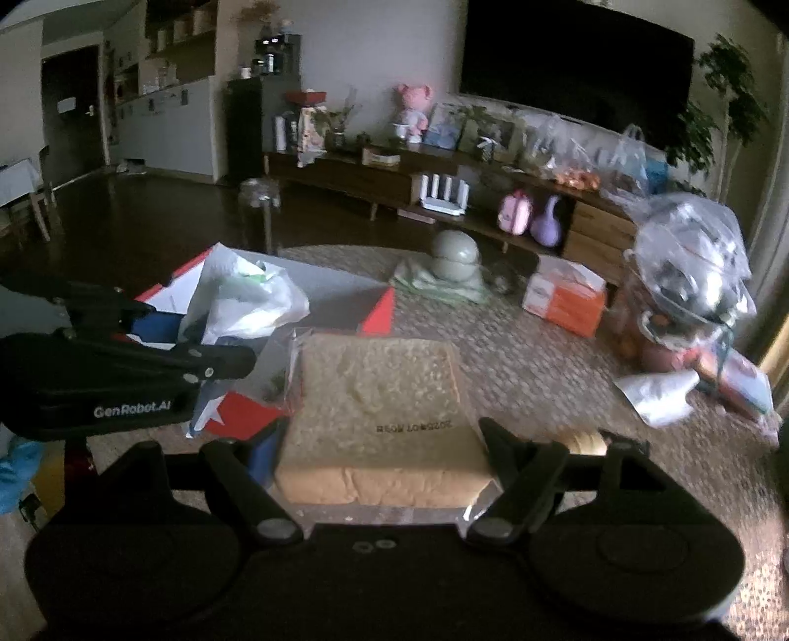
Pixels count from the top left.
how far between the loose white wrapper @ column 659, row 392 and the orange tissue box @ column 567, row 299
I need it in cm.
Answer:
Around 21.0 centimeters.
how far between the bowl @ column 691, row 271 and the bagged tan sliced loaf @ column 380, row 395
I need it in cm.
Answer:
Around 46.6 centimeters.
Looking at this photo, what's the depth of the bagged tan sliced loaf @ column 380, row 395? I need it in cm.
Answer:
Estimated at 14.1 centimeters.
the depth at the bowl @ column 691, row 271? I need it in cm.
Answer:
35.4 centimeters.
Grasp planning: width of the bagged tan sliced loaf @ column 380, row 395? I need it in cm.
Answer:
That'd be about 6.6 centimeters.
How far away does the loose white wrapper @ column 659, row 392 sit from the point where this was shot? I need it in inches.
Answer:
Roughly 16.7 inches.
